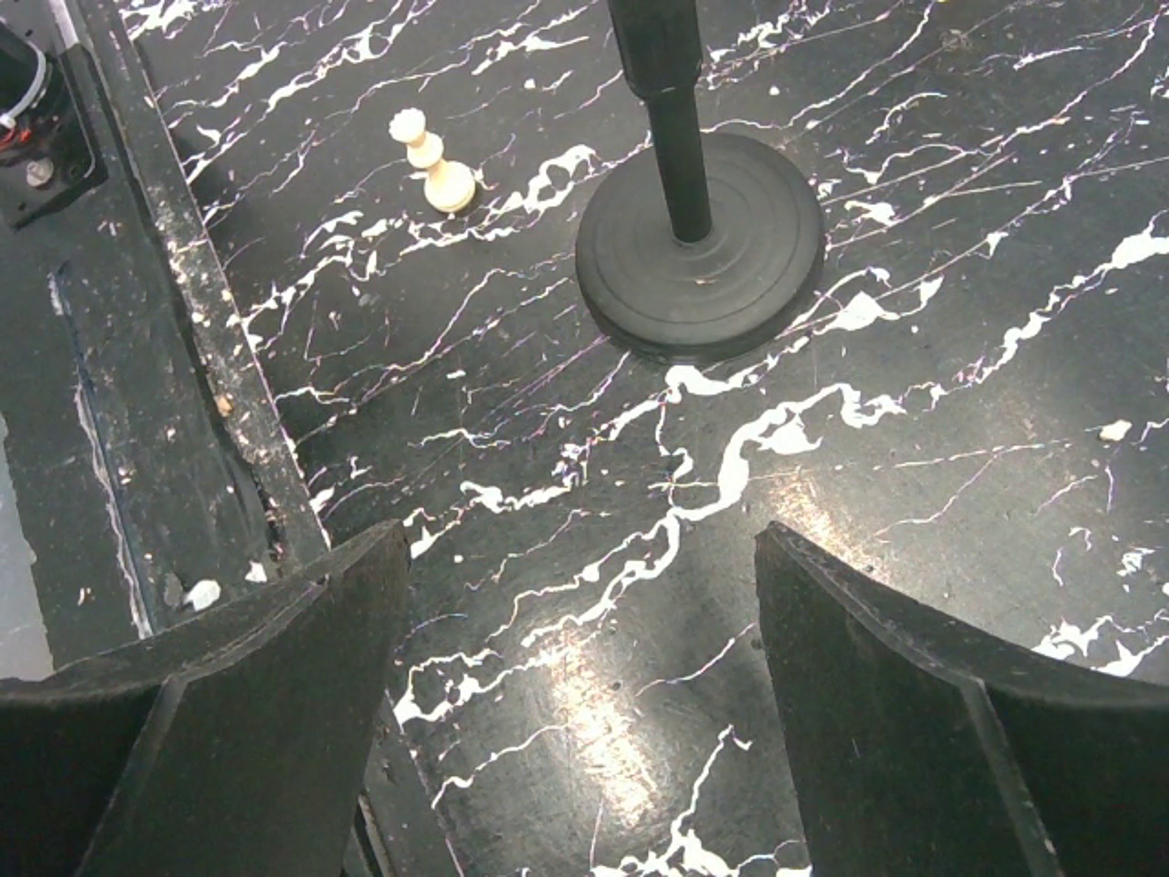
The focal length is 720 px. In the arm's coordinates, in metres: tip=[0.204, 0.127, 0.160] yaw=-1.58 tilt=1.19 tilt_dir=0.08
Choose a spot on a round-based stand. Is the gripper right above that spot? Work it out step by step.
Round-based stand: pixel (707, 300)
Where the gripper would land: (665, 606)
Offset right in the image ~ 0.024 m
Offset up in the image ~ 0.125 m
Image right, in the arm's axes = (cos(yaw), sin(yaw)) = (cos(-1.58), sin(-1.58)) = (-0.009, -1.000)
Image up, in the arm's axes = (-sin(yaw), cos(yaw)) = (1.000, -0.009)
Move = offset right * image right + offset up * image up = 0.024 * (-0.009, -1.000) + 0.125 * (1.000, -0.009) = (0.125, -0.025) m
Goal = tip + move = (0.204, 0.127) + (0.125, -0.025) = (0.329, 0.102) m
Distance to move = sqrt(0.125**2 + (-0.025)**2) = 0.127 m
Lined up (within 0.02 m)? 0.127 >= 0.02, so no
